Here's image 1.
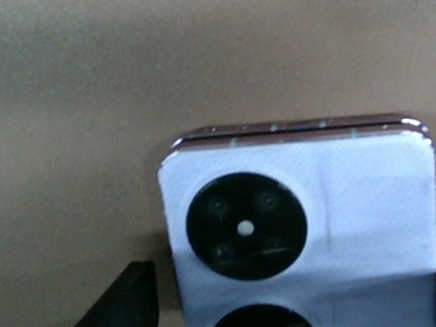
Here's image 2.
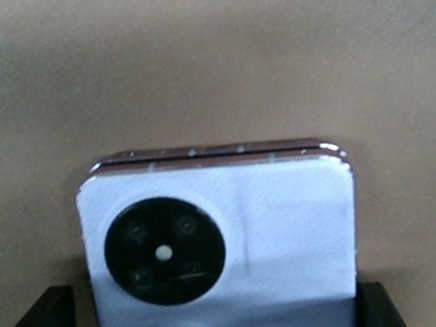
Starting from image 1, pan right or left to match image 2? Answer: right
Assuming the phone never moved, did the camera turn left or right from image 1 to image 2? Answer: right
